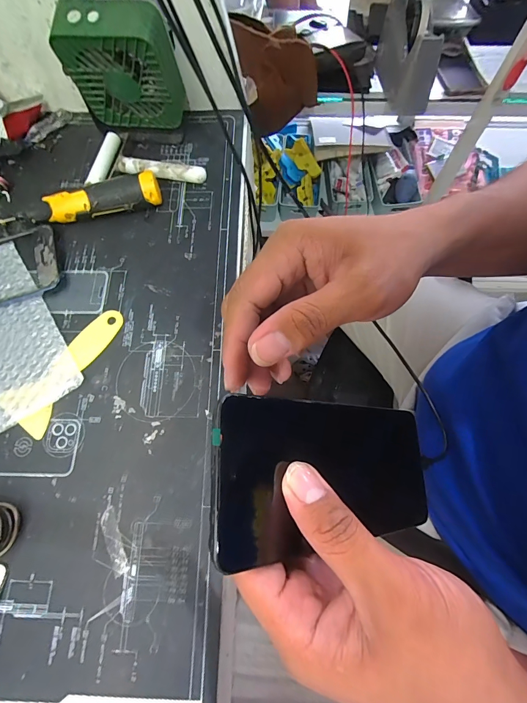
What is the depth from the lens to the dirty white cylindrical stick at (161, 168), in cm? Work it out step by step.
Edge pixels: (116, 164), (206, 175)
True size across the view ≈ 9.7 cm
Size in pixels = √((206 - 116)² + (175 - 164)²) = 91 px
Focal length ≈ 340 px
Distance = focal length × true size / size in pixels = 340 × 9.7 / 91 = 36.2 cm
